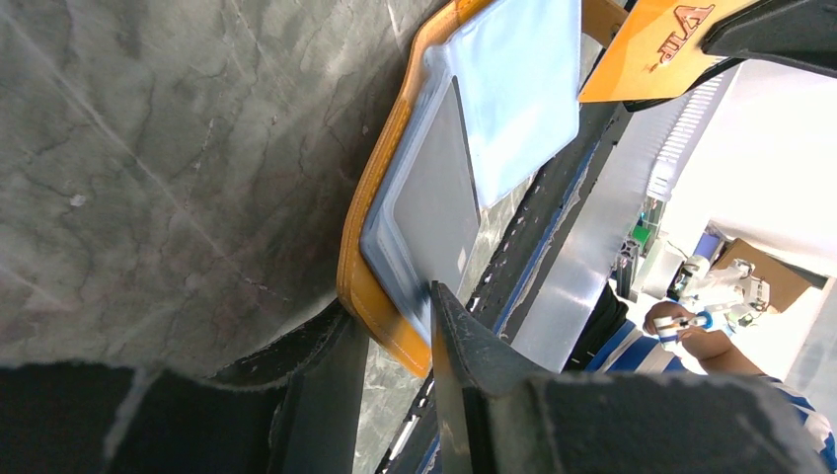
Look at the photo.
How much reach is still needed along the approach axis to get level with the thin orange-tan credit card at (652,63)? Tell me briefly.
The thin orange-tan credit card at (652,63) is 87 mm ahead.
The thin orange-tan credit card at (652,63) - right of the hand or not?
Yes
